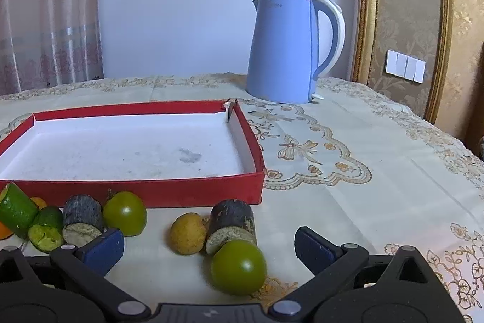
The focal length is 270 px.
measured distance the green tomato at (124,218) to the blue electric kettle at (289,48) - 451 millimetres
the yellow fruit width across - 27 millimetres
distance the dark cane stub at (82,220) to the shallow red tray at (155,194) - 68 millimetres
